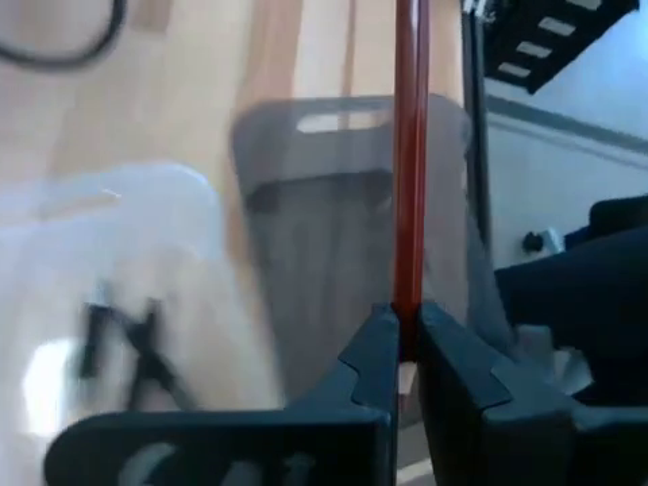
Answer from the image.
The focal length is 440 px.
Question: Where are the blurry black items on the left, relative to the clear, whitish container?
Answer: inside the container

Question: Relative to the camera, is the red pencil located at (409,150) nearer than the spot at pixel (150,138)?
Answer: yep

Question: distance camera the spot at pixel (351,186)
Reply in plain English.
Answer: The camera is 0.314 m from the spot at pixel (351,186).

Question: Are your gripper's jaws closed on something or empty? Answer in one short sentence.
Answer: They are closed on a thin red stick.

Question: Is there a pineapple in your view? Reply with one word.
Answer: No

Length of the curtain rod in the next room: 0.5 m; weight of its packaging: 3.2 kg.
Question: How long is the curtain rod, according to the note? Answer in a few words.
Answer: 0.5 m

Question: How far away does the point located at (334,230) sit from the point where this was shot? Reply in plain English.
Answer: Depth: 0.303 m.

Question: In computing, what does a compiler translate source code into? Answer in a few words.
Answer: machine code or other lower-level code

